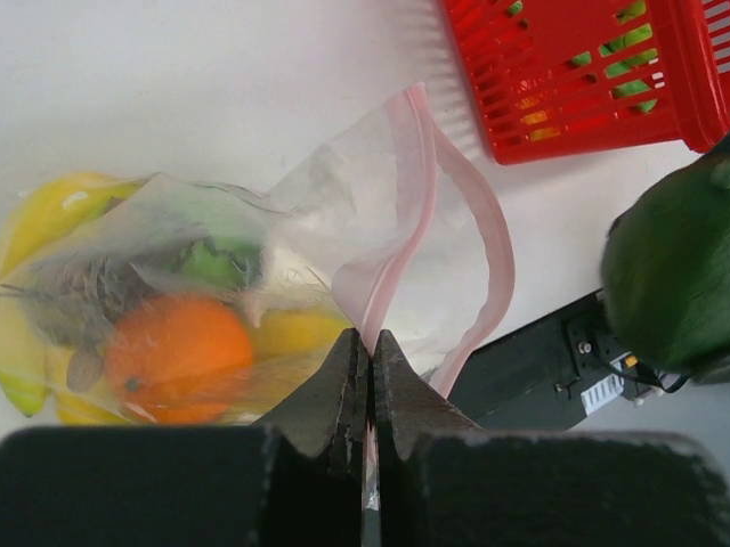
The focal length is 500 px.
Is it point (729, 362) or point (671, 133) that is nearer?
point (729, 362)

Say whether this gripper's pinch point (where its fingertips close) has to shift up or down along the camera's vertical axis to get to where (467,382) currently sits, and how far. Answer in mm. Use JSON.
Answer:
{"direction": "down", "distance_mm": 93}

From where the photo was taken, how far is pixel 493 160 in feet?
1.659

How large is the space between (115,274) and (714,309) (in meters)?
0.310

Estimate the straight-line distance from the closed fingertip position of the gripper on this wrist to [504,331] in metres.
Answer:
0.399

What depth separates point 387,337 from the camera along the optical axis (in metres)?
0.129

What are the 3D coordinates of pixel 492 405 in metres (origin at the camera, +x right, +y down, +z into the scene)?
(0.134, 0.141, 0.511)

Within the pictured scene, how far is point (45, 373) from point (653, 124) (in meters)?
0.429

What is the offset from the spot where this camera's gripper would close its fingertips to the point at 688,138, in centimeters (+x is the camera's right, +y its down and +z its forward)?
(19.6, -10.3, 13.9)

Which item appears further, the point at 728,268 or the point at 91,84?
the point at 91,84

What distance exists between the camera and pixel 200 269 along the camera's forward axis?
0.304m

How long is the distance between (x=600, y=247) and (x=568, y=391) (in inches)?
6.91

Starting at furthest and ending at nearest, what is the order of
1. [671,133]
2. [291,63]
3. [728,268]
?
1. [291,63]
2. [671,133]
3. [728,268]

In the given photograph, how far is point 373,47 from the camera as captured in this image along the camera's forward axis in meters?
0.457

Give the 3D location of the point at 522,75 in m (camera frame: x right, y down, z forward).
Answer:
(0.134, -0.169, 0.410)

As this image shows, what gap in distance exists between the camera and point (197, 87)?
15.71 inches

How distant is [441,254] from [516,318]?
122mm

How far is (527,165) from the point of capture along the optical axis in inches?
20.74

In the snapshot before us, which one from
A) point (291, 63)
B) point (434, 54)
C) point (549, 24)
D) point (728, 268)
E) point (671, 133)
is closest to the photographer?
point (728, 268)

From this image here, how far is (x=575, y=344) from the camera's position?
21.89 inches

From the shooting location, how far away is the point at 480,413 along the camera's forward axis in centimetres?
50.4

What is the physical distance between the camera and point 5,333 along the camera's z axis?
0.317 m

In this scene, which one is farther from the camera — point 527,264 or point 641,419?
point 641,419

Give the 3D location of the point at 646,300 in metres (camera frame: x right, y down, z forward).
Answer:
(0.086, 0.008, 0.145)

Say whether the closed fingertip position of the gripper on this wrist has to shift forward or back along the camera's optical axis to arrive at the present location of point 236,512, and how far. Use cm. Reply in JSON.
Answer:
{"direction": "back", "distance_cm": 12.0}

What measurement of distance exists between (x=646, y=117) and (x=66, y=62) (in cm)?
41.7

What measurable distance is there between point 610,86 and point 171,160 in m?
0.335
